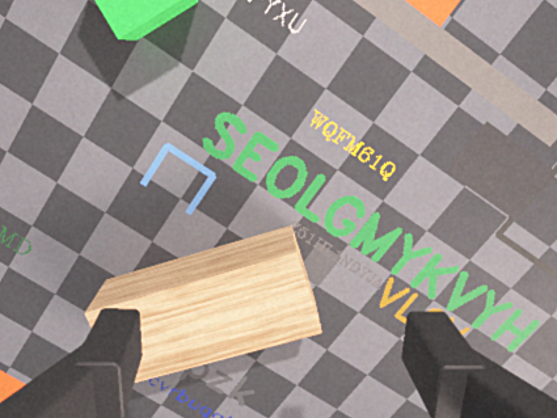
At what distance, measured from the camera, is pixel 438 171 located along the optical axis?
26.0 cm

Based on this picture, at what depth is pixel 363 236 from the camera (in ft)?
0.883

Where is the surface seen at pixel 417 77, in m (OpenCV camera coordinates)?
(0.064, -0.061, 0.246)

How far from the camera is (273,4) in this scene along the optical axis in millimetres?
234

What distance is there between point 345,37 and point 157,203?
0.121 meters

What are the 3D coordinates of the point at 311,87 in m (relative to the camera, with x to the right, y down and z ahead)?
(0.015, -0.058, 0.245)

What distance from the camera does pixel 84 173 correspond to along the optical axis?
0.253 metres

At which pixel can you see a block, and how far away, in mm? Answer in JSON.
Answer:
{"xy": [216, 303], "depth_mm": 237}

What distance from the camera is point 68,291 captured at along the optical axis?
0.273 m

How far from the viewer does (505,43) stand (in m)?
0.243

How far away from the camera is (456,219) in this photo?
0.880 feet

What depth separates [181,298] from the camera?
9.29 inches
